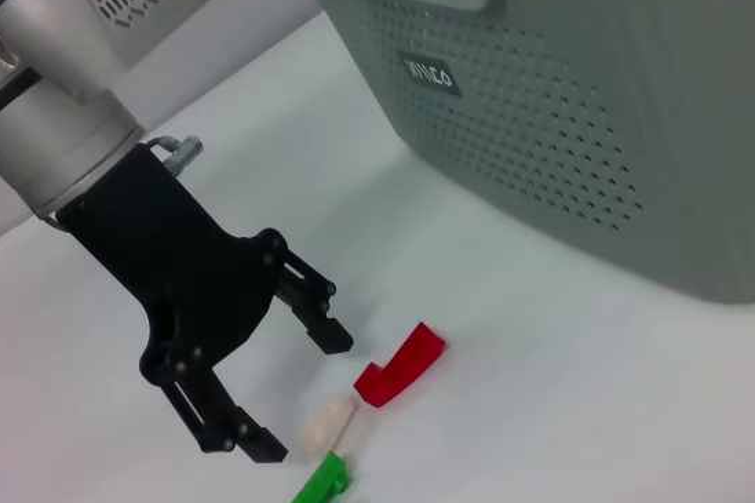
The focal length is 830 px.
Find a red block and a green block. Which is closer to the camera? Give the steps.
Red block: pixel (401, 363), depth ≈ 42.2 cm
Green block: pixel (320, 485), depth ≈ 38.1 cm
Comparison: 38.1 < 42.2
Answer: green block
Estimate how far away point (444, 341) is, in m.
0.424
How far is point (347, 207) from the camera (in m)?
0.574
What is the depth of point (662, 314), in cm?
38.4
